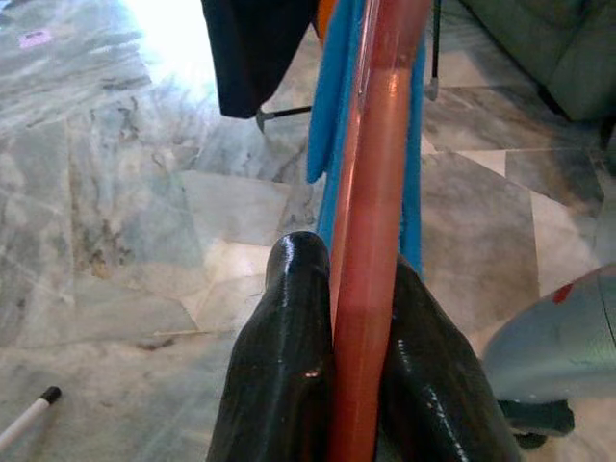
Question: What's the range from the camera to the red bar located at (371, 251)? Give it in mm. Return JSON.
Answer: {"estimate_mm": 60}

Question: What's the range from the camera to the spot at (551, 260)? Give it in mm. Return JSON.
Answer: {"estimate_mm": 897}

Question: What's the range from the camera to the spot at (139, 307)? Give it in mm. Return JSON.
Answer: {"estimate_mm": 886}

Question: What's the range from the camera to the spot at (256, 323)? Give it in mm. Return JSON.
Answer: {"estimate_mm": 64}

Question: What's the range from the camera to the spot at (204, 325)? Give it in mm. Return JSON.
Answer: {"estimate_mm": 854}

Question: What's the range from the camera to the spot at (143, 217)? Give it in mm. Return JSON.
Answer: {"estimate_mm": 1036}

